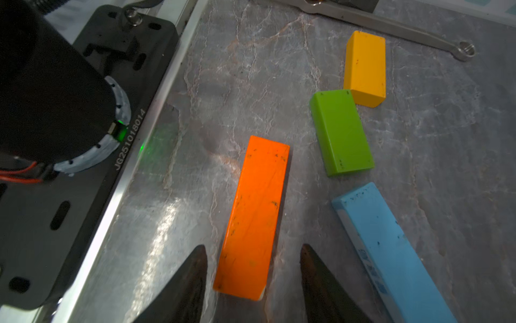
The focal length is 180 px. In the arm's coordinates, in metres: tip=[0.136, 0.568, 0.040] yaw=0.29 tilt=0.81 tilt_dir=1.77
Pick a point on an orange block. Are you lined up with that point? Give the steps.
Orange block: at (259, 213)
Going straight down, the gripper lands at: (252, 256)
Offset right in the picture ≈ 0.004 m
Offset up in the picture ≈ 0.023 m
Picture right, in the arm's axes = (cos(yaw), sin(yaw)) = (cos(0.29), sin(0.29)) = (0.958, 0.286)
Picture up, in the arm's axes = (-sin(yaw), cos(yaw)) = (-0.286, 0.958)
Move = offset right × picture right + offset up × picture up = 0.004 × (0.958, 0.286) + 0.023 × (-0.286, 0.958) = (-0.003, 0.023) m
New position = tip + move = (0.136, 0.568) + (-0.003, 0.023) = (0.133, 0.591) m
Distance to move = √((-0.003)² + 0.023²) = 0.023 m
Lined up (within 0.02 m)? 0.023 ≥ 0.02, so no
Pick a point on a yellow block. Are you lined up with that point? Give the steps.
Yellow block: at (365, 65)
Going straight down, the gripper lands at: (252, 256)
Offset right in the picture ≈ 0.092 m
Offset up in the picture ≈ 0.134 m
Picture right, in the arm's axes = (cos(yaw), sin(yaw)) = (cos(0.29), sin(0.29)) = (0.958, 0.286)
Picture up, in the arm's axes = (-sin(yaw), cos(yaw)) = (-0.286, 0.958)
Move = offset right × picture right + offset up × picture up = 0.092 × (0.958, 0.286) + 0.134 × (-0.286, 0.958) = (0.050, 0.155) m
New position = tip + move = (0.136, 0.568) + (0.050, 0.155) = (0.186, 0.723) m
Distance to move = √(0.050² + 0.155²) = 0.163 m
Lined up (within 0.02 m)? 0.163 ≥ 0.02, so no
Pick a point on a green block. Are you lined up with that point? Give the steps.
Green block: at (341, 131)
Going straight down, the gripper lands at: (252, 256)
Offset right in the picture ≈ 0.063 m
Offset up in the picture ≈ 0.077 m
Picture right, in the arm's axes = (cos(yaw), sin(yaw)) = (cos(0.29), sin(0.29)) = (0.958, 0.286)
Picture up, in the arm's axes = (-sin(yaw), cos(yaw)) = (-0.286, 0.958)
Move = offset right × picture right + offset up × picture up = 0.063 × (0.958, 0.286) + 0.077 × (-0.286, 0.958) = (0.038, 0.092) m
New position = tip + move = (0.136, 0.568) + (0.038, 0.092) = (0.174, 0.660) m
Distance to move = √(0.038² + 0.092²) = 0.100 m
Lined up (within 0.02 m)? 0.100 ≥ 0.02, so no
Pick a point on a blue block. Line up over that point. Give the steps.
Blue block: at (391, 252)
Going straight down, the gripper lands at: (252, 256)
Offset right in the picture ≈ 0.086 m
Offset up in the picture ≈ 0.002 m
Picture right, in the arm's axes = (cos(yaw), sin(yaw)) = (cos(0.29), sin(0.29)) = (0.958, 0.286)
Picture up, in the arm's axes = (-sin(yaw), cos(yaw)) = (-0.286, 0.958)
Move = offset right × picture right + offset up × picture up = 0.086 × (0.958, 0.286) + 0.002 × (-0.286, 0.958) = (0.082, 0.027) m
New position = tip + move = (0.136, 0.568) + (0.082, 0.027) = (0.218, 0.595) m
Distance to move = √(0.082² + 0.027²) = 0.086 m
Already lined up (within 0.02 m)? 0.086 ≥ 0.02, so no
